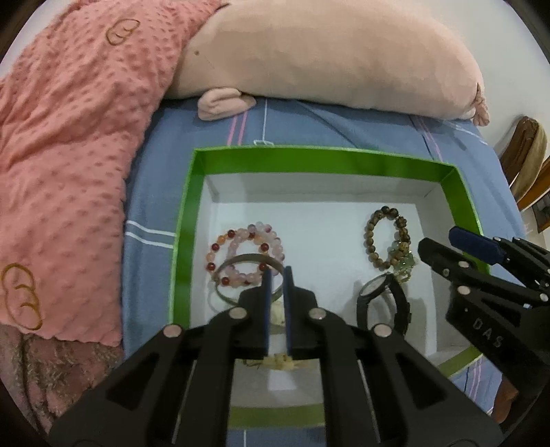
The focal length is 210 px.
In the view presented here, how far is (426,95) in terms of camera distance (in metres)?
0.234

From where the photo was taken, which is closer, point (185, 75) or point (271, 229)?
point (271, 229)

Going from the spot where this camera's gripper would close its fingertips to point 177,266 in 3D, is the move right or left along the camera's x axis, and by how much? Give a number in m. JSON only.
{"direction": "left", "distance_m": 0.062}

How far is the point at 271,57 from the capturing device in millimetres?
226

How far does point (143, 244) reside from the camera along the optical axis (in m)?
0.197

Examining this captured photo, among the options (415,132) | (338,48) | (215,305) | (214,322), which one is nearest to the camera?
(214,322)

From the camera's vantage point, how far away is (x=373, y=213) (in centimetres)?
22.1

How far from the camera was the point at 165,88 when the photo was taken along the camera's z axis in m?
0.230

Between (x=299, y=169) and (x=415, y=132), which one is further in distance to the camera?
(x=415, y=132)

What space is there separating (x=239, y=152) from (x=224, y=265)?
10.2 centimetres

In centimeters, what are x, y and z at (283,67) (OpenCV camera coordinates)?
(1.1, -20.5, 23.4)

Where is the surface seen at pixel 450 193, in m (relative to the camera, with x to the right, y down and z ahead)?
(0.204, -0.030, 0.181)

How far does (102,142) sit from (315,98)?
0.984ft

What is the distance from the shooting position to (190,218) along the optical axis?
0.152m

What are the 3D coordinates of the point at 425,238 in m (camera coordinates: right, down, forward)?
(0.112, 0.015, 0.128)

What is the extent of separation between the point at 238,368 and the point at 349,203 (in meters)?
0.202

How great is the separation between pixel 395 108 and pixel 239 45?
0.266 metres

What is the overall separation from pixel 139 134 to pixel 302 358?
11.77 inches

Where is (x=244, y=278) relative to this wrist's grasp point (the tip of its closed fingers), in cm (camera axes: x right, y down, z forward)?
(-2.7, 1.9, 5.5)

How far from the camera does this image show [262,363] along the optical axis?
0.472 ft

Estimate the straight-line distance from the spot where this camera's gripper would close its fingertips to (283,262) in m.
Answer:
0.066

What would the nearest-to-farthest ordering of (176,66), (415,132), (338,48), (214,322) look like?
(214,322)
(338,48)
(176,66)
(415,132)

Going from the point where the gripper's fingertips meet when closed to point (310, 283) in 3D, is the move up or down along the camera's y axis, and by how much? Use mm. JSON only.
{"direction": "down", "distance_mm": 25}

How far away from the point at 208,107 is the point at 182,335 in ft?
0.902

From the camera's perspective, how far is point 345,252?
202mm

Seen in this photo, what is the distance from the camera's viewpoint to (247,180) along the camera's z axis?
198mm

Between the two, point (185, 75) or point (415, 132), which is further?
point (415, 132)
